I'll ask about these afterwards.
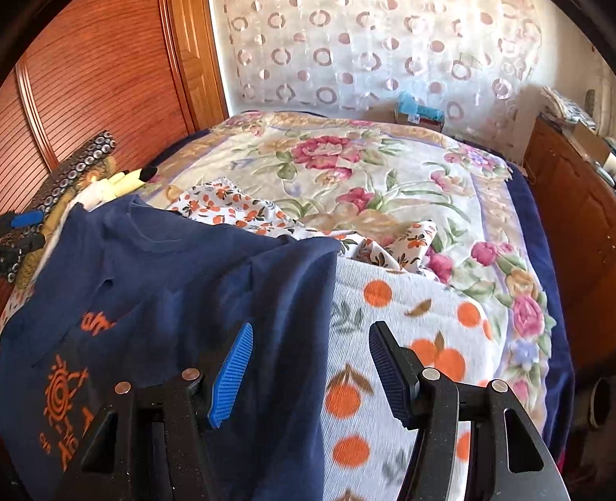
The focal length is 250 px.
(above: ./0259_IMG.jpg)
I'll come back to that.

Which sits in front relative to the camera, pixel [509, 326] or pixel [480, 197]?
pixel [509, 326]
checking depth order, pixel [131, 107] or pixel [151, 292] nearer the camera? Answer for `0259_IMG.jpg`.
pixel [151, 292]
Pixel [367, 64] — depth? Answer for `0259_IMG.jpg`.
125.5 cm
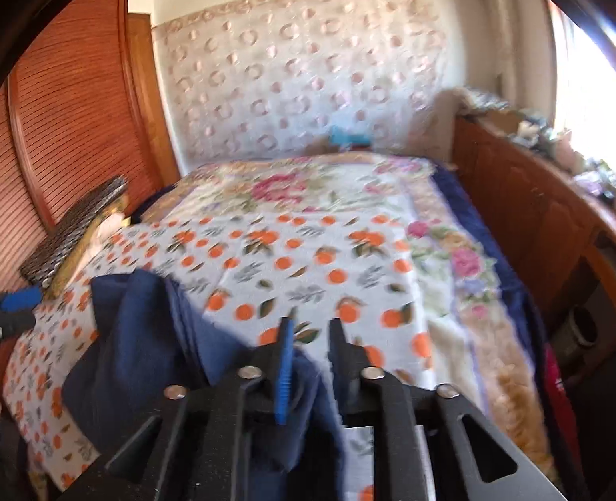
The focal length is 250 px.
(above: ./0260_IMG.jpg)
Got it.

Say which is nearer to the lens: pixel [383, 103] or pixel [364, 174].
pixel [364, 174]
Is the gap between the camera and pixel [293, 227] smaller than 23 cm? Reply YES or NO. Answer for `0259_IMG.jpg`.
NO
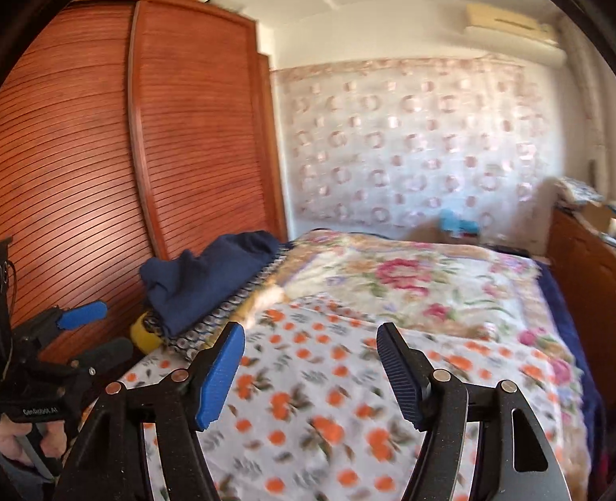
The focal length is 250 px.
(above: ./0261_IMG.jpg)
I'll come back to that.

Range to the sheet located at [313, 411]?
22.7 cm
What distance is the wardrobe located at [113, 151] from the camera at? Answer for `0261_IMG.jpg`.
60.4 cm
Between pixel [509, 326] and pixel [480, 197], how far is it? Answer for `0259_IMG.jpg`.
42.6 cm
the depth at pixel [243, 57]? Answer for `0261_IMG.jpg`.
98.8 cm
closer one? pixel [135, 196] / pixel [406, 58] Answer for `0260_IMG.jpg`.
pixel [135, 196]
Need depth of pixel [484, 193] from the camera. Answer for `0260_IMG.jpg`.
126.2 cm
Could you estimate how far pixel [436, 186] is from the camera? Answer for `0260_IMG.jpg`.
96.7 cm
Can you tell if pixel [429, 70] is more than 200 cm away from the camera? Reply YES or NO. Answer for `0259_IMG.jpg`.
NO
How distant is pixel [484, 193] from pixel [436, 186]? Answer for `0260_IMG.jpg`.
63.2 cm
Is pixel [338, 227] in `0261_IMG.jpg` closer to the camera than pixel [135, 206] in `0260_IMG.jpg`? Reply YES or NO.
NO
